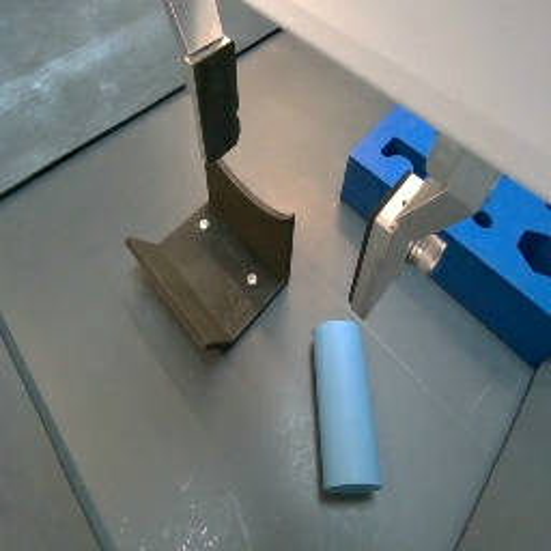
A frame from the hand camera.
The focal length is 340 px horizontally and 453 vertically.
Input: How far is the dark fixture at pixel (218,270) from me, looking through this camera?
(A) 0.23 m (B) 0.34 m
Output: B
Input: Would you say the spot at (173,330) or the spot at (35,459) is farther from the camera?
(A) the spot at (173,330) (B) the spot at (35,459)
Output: A
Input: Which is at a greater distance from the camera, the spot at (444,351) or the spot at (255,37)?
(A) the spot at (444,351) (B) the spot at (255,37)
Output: B
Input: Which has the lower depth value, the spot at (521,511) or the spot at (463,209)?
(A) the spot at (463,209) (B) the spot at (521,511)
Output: A
